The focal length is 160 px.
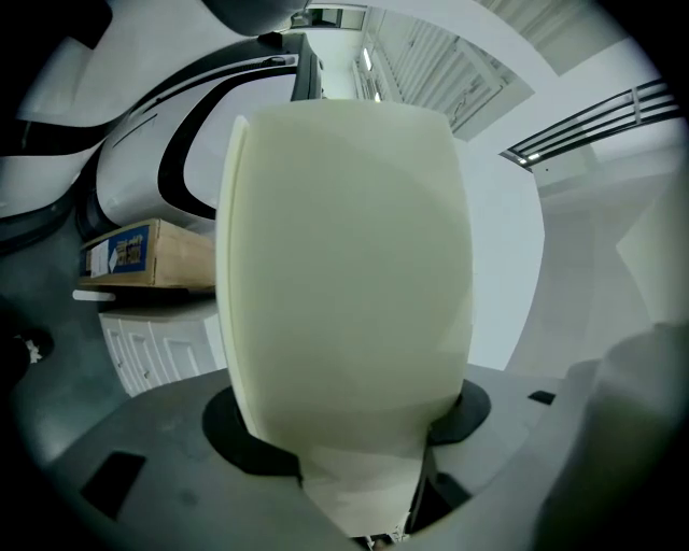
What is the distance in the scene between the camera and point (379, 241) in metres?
0.062

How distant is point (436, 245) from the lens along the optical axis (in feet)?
0.214

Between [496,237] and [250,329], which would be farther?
[496,237]

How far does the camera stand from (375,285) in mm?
62

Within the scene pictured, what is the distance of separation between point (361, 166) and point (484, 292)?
150.0cm

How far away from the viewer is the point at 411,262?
0.209ft

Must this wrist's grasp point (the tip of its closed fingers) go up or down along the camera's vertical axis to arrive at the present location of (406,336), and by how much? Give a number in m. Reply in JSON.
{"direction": "up", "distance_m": 0.027}

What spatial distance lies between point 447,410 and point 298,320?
9.7 centimetres

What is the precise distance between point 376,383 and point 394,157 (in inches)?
3.98

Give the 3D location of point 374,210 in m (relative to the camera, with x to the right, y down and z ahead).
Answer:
(0.011, -0.026, 0.061)

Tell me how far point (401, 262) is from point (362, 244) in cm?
1.7

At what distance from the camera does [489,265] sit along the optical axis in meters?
1.059

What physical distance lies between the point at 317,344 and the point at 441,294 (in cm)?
5.7

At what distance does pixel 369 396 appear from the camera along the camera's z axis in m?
0.063

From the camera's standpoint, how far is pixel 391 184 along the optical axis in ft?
0.203

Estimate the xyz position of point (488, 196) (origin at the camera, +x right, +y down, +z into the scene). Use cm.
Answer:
(119.6, -66.7, 103.5)

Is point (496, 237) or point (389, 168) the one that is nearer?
point (389, 168)

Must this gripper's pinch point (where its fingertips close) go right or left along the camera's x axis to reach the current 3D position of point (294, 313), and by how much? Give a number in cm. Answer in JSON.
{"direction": "left", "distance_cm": 2.8}

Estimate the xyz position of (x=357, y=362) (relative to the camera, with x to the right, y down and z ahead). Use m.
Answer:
(0.005, 0.036, 0.062)

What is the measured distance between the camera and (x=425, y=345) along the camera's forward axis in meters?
0.066

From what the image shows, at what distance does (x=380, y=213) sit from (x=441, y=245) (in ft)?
0.103

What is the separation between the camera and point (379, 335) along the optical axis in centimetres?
6.3

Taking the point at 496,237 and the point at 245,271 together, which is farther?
the point at 496,237

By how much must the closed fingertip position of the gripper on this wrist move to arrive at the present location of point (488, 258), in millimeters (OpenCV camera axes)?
(1122, -183, 945)

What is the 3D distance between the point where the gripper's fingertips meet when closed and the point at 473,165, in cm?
170.1
